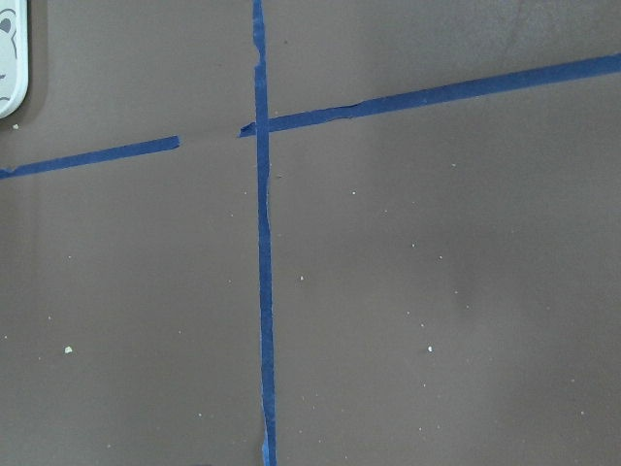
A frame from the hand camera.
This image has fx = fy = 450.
<question>how much behind point <330, 431> is point <99, 228>
Measure in cm. Digits only.</question>
<answer>8.7</answer>
<question>Camera distance of point <470, 282> in cm? Digits only.</question>
<answer>26.1</answer>
<question>Which of point <543, 261> and point <299, 341> is the camera farther from?</question>
<answer>point <299, 341></answer>
<question>How far off is point <437, 48> from whoever took this picture in cm? Digits only.</question>
<answer>27.6</answer>
<question>Report the depth value at point <455, 323>. Measure in cm. Digits only.</question>
<answer>26.3</answer>
<question>Can you measure point <330, 431> to point <299, 341> in cm? Digits only.</question>
<answer>6.0</answer>
